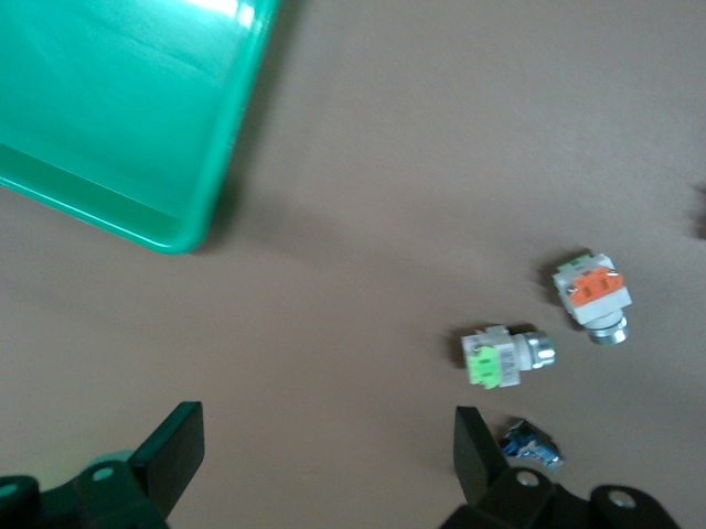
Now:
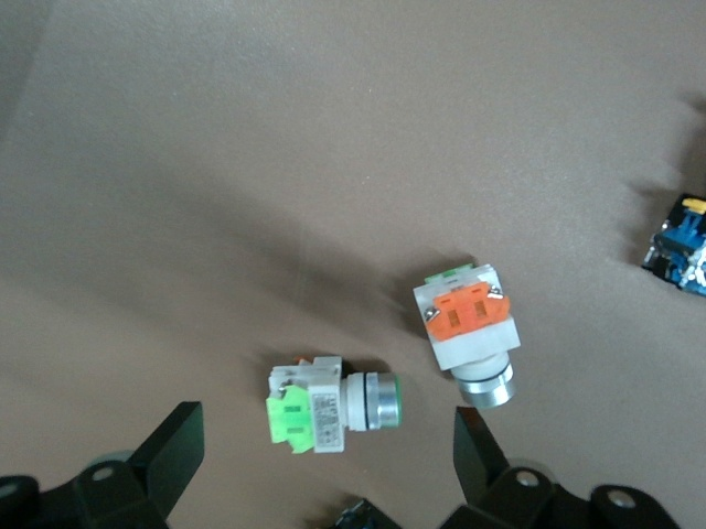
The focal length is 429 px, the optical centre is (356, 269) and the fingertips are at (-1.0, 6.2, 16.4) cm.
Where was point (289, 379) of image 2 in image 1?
[478, 343]
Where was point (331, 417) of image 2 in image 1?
[510, 363]
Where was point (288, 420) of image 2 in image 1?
[482, 368]
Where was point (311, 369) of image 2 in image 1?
[490, 335]
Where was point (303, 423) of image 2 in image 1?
[492, 369]
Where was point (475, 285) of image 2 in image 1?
[600, 270]
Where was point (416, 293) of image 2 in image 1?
[556, 278]
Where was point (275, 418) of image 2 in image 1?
[473, 368]
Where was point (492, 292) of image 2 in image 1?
[610, 272]
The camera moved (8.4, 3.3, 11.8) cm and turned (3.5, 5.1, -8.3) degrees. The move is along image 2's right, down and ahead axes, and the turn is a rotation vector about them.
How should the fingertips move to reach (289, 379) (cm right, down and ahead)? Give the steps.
Same point in image 1: (478, 343)
Lens distortion: small
With the camera's turn undone = (478, 343) rotated by (-3.5, -5.1, 8.3) degrees = (425, 383)
Shift in x = 425 − 289 = 136 px
Pixels from centre = 425 − 356 = 69 px
Depth = (focal length × move right − pixels from centre × move ahead) ÷ shift = (429 × 8.4 − 69 × 11.8) ÷ 136 = (3603.6 − 814.2) ÷ 136 = 2789.4 ÷ 136 = 20.5 cm
Right of the camera = (x − centre x) × depth ÷ focal length = (289 − 356) × 20.5 ÷ 429 = -3.2 cm
Down from the camera = (y − centre y) × depth ÷ focal length = (379 − 269) × 20.5 ÷ 429 = 5.3 cm
Offset = (right, down, depth) − fingertips = (-3.2, 5.3, 20.5) − (-1.0, 6.2, 16.4) = (-2.2, -0.9, 4.1) cm
Would closing now pinch that exact spot? no
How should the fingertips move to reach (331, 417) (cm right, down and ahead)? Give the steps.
Same point in image 1: (510, 363)
Lens distortion: small
With the camera's turn undone = (510, 363) rotated by (-3.5, -5.1, 8.3) degrees = (454, 406)
Shift in x = 454 − 331 = 123 px
Pixels from centre = 454 − 356 = 98 px
Depth = (focal length × move right − pixels from centre × move ahead) ÷ shift = (429 × 8.4 − 98 × 11.8) ÷ 123 = (3603.6 − 1156.4) ÷ 123 = 2447.2 ÷ 123 = 19.9 cm
Right of the camera = (x − centre x) × depth ÷ focal length = (331 − 356) × 19.9 ÷ 429 = -1.2 cm
Down from the camera = (y − centre y) × depth ÷ focal length = (417 − 269) × 19.9 ÷ 429 = 6.9 cm
Offset = (right, down, depth) − fingertips = (-1.2, 6.9, 19.9) − (-1.0, 6.2, 16.4) = (-0.2, 0.7, 3.5) cm
Would closing now pinch that exact spot? no
